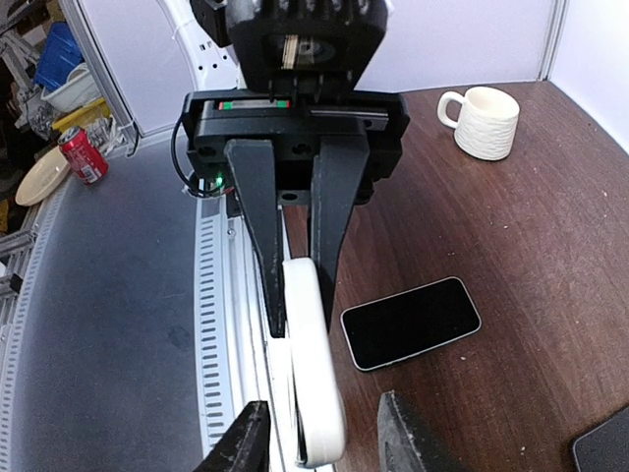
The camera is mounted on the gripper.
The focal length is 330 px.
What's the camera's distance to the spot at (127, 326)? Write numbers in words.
thirty-seven centimetres
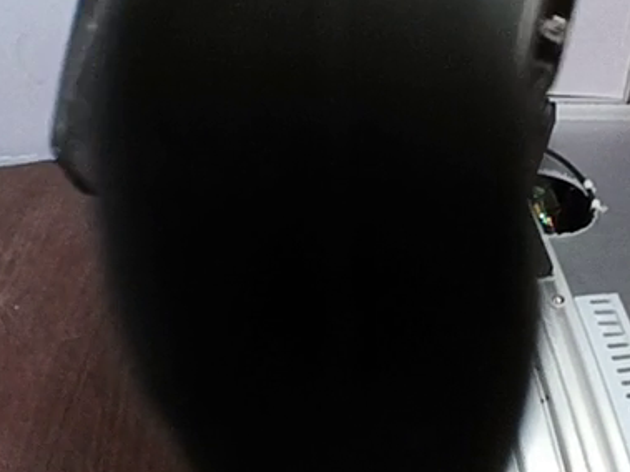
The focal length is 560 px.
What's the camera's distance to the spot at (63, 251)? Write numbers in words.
fifty-one centimetres
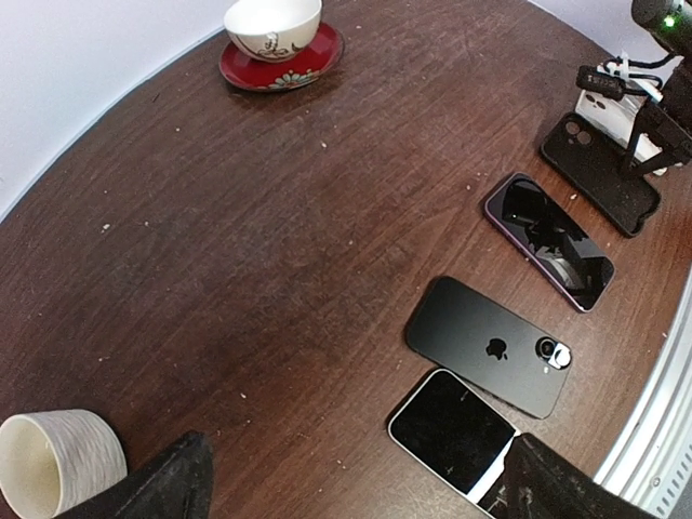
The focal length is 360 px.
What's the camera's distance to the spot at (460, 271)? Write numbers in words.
thirty-one centimetres
